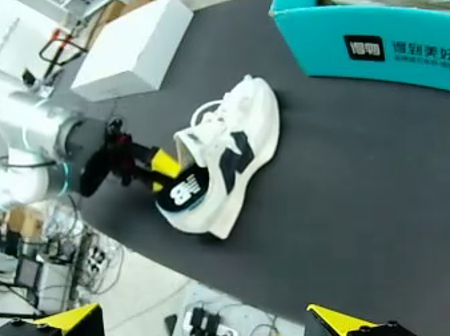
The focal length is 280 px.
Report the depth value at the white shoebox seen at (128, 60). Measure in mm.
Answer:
630 millimeters
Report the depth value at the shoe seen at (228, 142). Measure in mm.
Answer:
414 millimeters
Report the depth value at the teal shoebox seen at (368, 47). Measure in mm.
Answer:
302 millimeters
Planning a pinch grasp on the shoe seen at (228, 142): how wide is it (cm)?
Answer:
13.6 centimeters
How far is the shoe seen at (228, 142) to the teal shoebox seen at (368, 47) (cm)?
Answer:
26.1 centimeters
